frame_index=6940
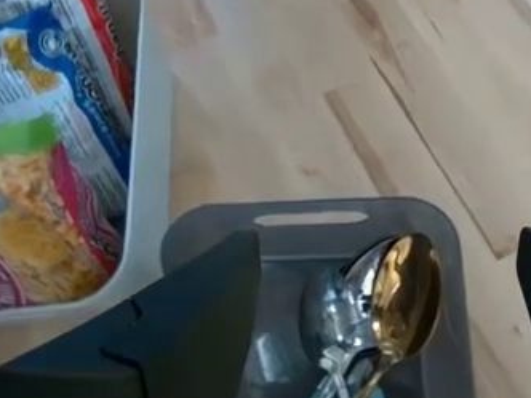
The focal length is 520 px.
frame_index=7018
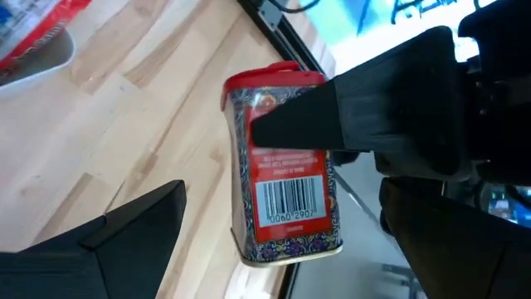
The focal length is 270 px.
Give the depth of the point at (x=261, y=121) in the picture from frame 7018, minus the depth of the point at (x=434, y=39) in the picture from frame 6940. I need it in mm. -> -251 mm
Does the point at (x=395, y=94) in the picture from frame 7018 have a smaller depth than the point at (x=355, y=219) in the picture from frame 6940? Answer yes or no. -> yes
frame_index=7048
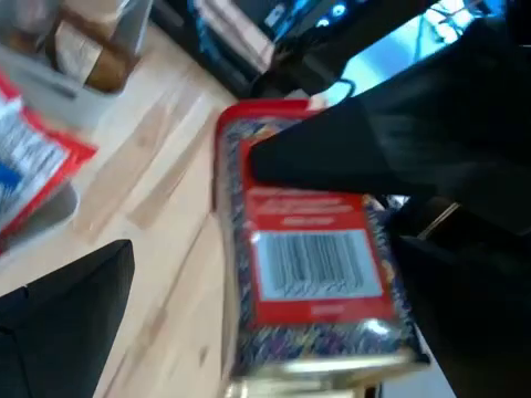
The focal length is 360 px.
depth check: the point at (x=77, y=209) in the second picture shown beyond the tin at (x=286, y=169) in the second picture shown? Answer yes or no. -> yes
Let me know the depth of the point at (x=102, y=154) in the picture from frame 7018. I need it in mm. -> 332 mm
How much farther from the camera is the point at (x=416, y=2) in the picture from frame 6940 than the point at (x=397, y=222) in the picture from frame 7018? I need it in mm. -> 271 mm
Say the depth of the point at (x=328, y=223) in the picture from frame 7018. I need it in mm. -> 118 mm
